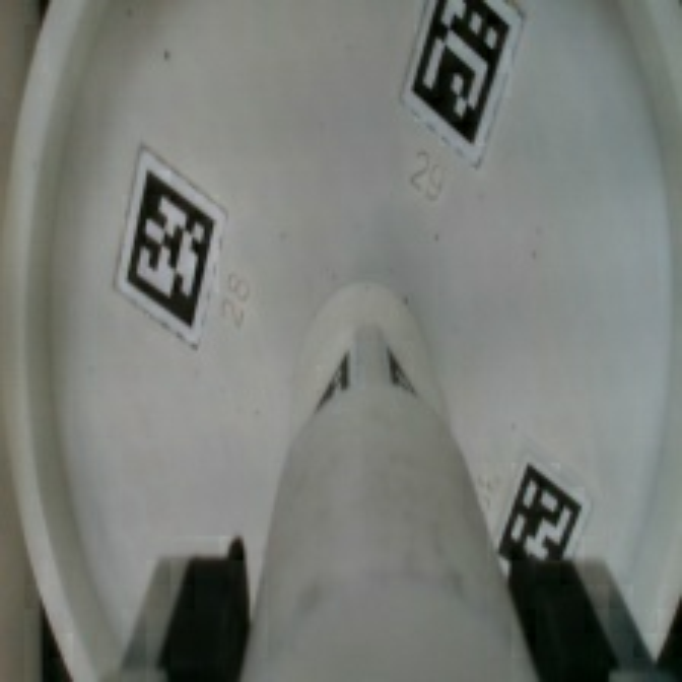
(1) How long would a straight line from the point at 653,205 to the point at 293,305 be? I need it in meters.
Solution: 0.107 m
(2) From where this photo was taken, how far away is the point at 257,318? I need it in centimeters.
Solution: 14.6 cm
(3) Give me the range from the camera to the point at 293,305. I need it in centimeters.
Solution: 14.6 cm
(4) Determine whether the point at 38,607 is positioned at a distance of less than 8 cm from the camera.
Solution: no
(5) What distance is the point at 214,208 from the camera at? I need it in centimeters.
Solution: 14.0 cm
